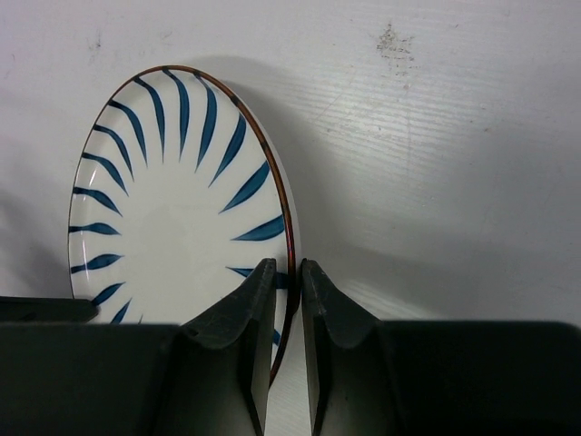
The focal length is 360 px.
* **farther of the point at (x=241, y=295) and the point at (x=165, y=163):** point at (x=165, y=163)
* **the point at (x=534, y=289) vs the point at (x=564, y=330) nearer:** point at (x=564, y=330)
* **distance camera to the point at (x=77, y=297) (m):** 0.26
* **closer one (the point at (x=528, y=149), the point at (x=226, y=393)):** point at (x=226, y=393)
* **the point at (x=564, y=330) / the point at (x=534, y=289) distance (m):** 0.14
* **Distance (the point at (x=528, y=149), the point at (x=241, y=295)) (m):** 0.13
